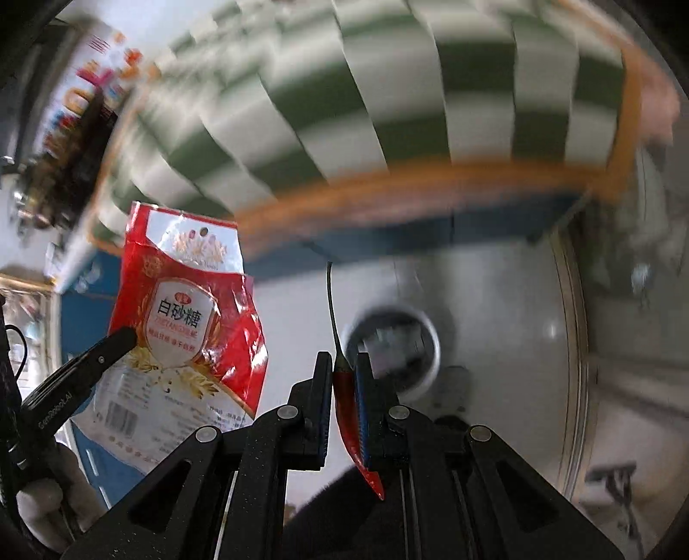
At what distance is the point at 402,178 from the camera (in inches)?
11.22

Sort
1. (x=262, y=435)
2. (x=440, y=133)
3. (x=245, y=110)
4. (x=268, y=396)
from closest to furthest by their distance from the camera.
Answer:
1. (x=262, y=435)
2. (x=245, y=110)
3. (x=440, y=133)
4. (x=268, y=396)

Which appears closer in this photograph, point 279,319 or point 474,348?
point 474,348

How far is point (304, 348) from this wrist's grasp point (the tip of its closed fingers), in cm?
89.6

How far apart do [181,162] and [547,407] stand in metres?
1.09

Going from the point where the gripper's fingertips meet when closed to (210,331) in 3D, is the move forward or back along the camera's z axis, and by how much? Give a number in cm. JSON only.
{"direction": "forward", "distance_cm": 4.7}

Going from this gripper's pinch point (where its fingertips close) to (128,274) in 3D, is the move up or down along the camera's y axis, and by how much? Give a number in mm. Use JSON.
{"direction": "up", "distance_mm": 53}

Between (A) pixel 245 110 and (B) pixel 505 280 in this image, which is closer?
(A) pixel 245 110

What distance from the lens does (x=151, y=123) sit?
238 millimetres

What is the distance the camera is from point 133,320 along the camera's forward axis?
0.540ft

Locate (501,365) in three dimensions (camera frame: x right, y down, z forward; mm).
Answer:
(521, 230, 731)

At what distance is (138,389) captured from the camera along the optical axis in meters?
0.15

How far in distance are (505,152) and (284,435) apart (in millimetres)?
322

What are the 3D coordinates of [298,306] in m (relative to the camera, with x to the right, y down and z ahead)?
(-0.158, 0.045, 1.031)

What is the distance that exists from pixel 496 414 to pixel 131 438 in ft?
3.05

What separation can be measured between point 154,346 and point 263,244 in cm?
32.3

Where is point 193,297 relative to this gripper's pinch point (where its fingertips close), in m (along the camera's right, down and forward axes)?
(-0.108, -0.035, 0.048)

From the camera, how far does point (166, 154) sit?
0.22m

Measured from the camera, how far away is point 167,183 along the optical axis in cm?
26.0

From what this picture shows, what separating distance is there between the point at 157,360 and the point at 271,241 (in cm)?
31.6

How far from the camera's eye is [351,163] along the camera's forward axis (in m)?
0.27

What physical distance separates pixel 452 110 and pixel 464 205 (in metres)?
0.17

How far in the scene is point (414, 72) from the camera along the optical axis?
0.518 feet

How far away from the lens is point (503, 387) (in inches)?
28.24

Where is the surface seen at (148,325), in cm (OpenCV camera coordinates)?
(-14.4, 2.3, 16.5)

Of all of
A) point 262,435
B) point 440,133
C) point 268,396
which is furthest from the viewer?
point 268,396

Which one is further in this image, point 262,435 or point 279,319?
point 279,319
